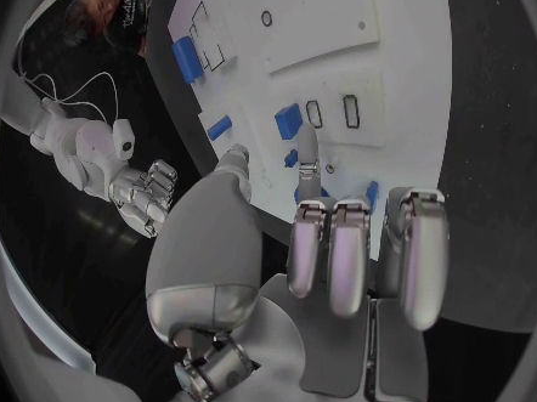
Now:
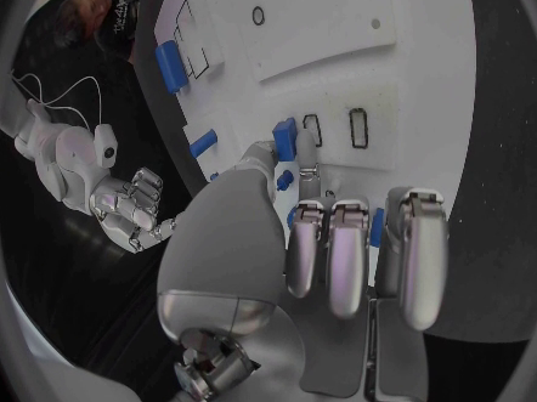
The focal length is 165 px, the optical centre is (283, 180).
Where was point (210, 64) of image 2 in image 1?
[226, 59]
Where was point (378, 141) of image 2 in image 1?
[368, 121]
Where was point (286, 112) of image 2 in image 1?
[291, 98]
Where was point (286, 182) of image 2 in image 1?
[293, 160]
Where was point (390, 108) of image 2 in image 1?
[376, 94]
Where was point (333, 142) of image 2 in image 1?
[331, 123]
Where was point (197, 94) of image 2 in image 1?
[212, 84]
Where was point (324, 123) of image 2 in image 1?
[323, 107]
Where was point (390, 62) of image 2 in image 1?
[376, 56]
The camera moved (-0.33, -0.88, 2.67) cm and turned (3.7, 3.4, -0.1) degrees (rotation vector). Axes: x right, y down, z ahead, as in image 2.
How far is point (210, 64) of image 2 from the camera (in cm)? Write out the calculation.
Match in image 1: (226, 59)
Lens distortion: too large to triangulate
Depth by eye ≈ 14.3 cm
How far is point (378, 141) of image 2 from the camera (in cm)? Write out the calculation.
Match in image 1: (368, 121)
Lens distortion: too large to triangulate
Depth by eye ≈ 10.2 cm
